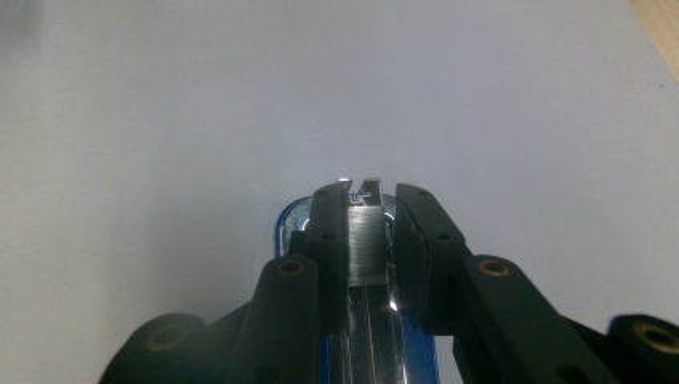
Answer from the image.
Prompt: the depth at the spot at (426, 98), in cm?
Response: 17.8 cm or so.

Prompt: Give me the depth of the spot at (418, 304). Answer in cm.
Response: I'd estimate 7.5 cm.

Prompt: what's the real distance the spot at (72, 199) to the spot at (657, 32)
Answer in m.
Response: I get 0.348 m.

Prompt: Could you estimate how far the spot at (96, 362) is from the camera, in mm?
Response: 122 mm from the camera.

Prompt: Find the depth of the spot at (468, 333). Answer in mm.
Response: Roughly 64 mm from the viewpoint.

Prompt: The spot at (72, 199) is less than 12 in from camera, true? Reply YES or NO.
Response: YES

